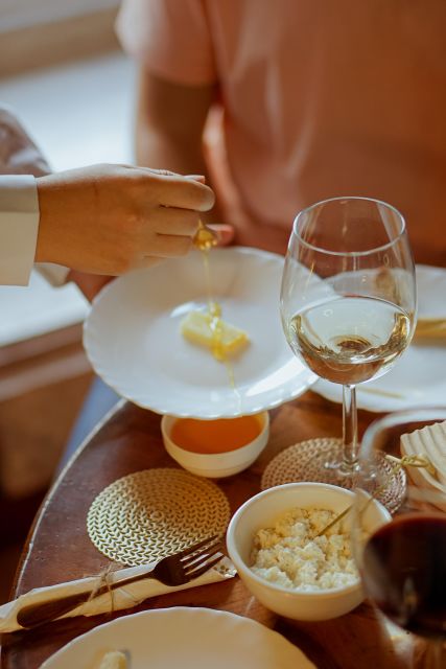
Width across the small white bowl at (268, 516), please. (in cm) Answer in JSON.
Answer: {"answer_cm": 10.1}
Can I get the width of the wine glass at (346, 310), in cm? Answer in JSON.
Answer: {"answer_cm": 9.3}
What's the overall length of the woven placemat at (313, 469), in cm? Answer in JSON.
Answer: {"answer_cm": 9.8}
Compute the real length of the wine glass at (346, 310). (in cm) Answer in JSON.
Answer: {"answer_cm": 19.7}
From the white plate at (183, 642), how far is the wine glass at (346, 310), in cm? Answer in JSON.
Answer: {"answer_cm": 26.4}
